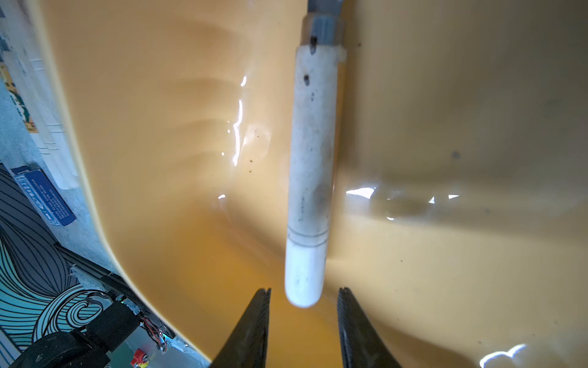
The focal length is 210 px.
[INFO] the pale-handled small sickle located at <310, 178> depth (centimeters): 8.9
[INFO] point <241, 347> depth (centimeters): 6.4
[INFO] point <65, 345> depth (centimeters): 32.1
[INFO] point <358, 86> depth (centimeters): 8.7
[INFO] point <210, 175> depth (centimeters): 13.2
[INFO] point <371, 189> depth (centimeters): 10.4
